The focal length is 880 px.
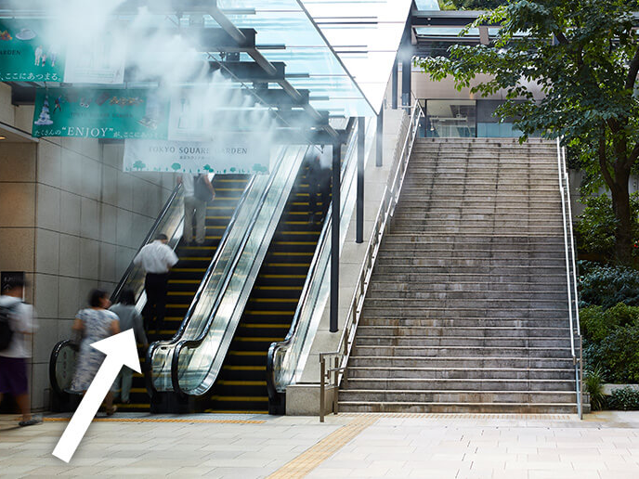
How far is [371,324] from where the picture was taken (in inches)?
535

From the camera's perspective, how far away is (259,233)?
14836 millimetres

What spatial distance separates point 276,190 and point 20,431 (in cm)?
772

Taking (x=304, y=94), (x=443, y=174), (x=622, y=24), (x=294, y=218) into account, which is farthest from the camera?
(x=443, y=174)

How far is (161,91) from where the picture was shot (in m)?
9.79

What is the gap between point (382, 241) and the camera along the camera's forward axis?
16.3 metres

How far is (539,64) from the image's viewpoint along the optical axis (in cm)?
1482

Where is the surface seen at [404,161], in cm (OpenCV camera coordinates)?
(189, -175, 1969)

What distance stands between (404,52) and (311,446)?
1823 cm

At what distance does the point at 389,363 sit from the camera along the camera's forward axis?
12.5 m

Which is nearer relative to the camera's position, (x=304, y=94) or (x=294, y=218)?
(x=304, y=94)

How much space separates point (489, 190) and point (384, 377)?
304 inches

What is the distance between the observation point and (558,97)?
1458 centimetres

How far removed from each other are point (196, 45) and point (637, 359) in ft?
26.7

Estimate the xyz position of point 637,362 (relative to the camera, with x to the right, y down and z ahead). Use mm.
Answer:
(4592, 1777, 12758)

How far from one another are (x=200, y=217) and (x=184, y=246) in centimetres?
55

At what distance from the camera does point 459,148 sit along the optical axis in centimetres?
2094

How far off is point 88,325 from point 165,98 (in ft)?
9.77

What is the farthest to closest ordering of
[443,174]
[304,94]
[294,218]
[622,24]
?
1. [443,174]
2. [294,218]
3. [622,24]
4. [304,94]

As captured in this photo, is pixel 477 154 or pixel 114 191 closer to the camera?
pixel 114 191

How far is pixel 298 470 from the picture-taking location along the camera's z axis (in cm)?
700

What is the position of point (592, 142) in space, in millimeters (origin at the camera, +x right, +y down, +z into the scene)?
(4747, -1690, 15391)

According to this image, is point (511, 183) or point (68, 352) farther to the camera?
point (511, 183)
